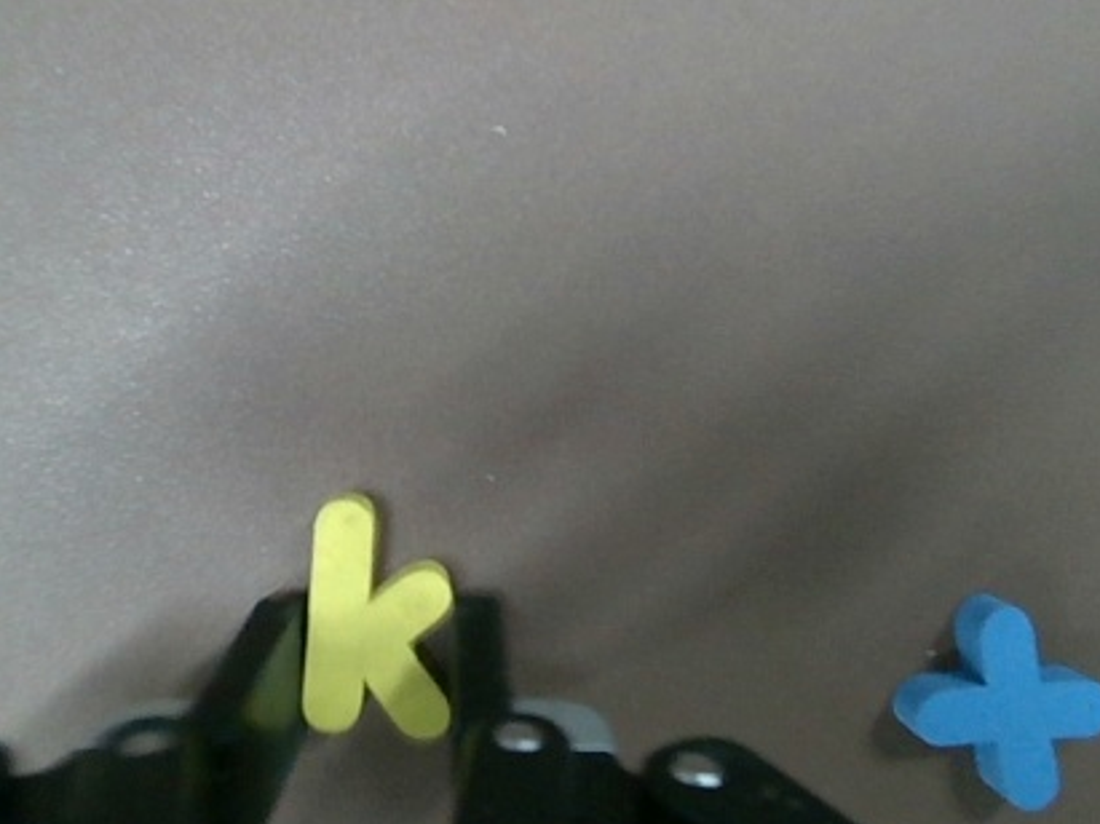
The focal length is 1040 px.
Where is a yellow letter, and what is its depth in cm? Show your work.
Location: (362, 630)
Endpoints: (310, 616), (444, 619)
Apparent size = √((444 − 310)² + (619 − 616)²) = 134 px
True size ≈ 2.0 cm
Depth = focal length × true size ÷ apparent size = 1040 × 2.0 ÷ 134 = 15.5 cm
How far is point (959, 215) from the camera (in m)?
0.165
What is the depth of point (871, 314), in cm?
16.4
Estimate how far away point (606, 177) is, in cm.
16.3
